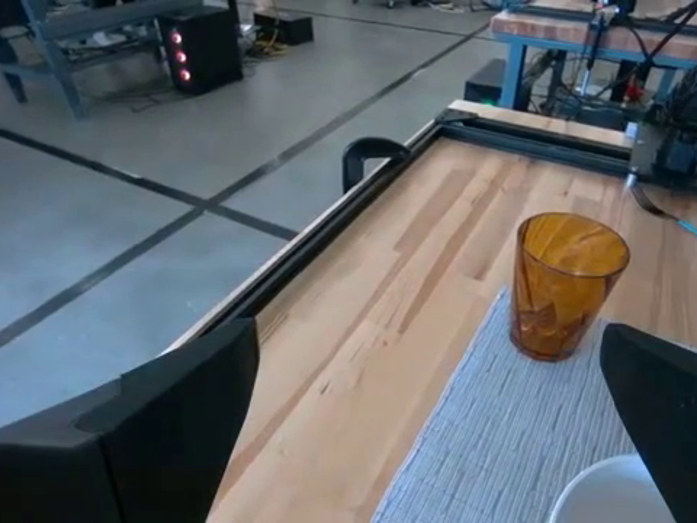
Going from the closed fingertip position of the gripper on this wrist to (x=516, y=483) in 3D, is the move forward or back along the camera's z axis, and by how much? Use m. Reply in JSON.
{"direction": "forward", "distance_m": 0.234}

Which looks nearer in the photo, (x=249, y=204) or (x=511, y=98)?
(x=511, y=98)

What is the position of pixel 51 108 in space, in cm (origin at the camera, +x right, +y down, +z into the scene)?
(-200.5, -104.1, 340.3)

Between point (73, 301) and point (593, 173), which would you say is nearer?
point (593, 173)

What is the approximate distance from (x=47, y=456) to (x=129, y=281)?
2.065 meters

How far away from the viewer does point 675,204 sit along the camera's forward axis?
0.628 m

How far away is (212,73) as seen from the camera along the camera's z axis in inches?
140.75

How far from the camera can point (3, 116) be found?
3.294m

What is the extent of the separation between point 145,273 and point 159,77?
2507 mm

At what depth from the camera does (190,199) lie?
2425 mm

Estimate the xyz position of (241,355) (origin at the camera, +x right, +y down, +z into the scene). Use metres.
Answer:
(-0.021, 0.019, 0.098)

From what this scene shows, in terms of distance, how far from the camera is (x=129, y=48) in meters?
3.462

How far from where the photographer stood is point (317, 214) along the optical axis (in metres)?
2.284

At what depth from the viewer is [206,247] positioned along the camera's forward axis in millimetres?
2103

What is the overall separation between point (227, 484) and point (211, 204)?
2.149 m

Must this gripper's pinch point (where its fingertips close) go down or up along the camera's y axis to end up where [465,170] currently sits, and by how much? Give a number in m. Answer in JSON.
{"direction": "up", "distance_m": 0.163}

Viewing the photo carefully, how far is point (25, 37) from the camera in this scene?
3.747 m

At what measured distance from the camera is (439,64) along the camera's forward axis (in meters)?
4.090

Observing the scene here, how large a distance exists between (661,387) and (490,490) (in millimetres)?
301

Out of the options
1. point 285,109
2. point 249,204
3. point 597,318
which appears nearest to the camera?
point 597,318

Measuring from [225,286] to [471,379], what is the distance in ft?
5.224

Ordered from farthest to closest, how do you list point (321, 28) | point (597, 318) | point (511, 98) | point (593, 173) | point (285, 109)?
point (321, 28)
point (285, 109)
point (511, 98)
point (593, 173)
point (597, 318)

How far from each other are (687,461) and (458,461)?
1.015ft

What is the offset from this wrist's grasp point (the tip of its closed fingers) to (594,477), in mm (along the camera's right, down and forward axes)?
(129, 112, 163)

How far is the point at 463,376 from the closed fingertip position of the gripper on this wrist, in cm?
33.6

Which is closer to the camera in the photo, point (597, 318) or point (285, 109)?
point (597, 318)

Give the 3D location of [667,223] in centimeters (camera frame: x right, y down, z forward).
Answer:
(43.3, -5.3, 59.6)
